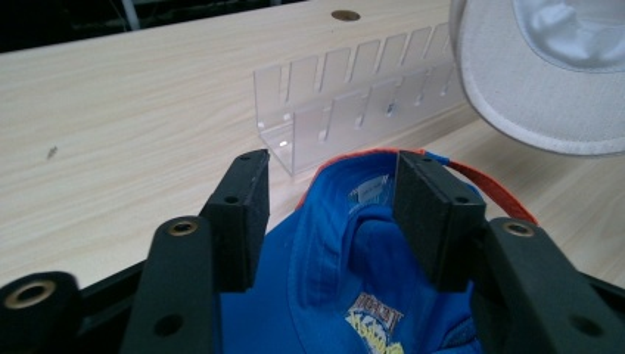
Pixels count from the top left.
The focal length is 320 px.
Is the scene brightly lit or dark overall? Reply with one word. Bright
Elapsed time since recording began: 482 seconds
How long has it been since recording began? 482 seconds
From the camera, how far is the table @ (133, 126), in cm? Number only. 31.3
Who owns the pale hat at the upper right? Can't tell from the photo
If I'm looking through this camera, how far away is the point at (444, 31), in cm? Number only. 36.8
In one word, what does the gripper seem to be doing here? Grasping
